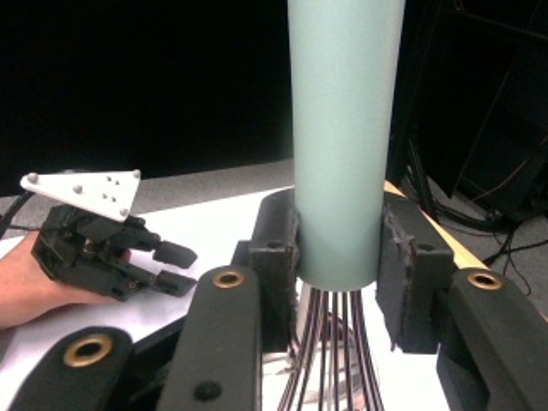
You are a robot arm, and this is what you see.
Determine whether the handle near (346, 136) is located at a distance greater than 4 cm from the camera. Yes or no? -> yes
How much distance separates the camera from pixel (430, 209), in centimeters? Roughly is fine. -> 143 cm
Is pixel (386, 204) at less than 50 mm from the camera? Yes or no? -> no
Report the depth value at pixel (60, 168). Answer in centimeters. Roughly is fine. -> 121 cm
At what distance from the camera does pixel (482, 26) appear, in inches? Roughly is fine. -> 41 in
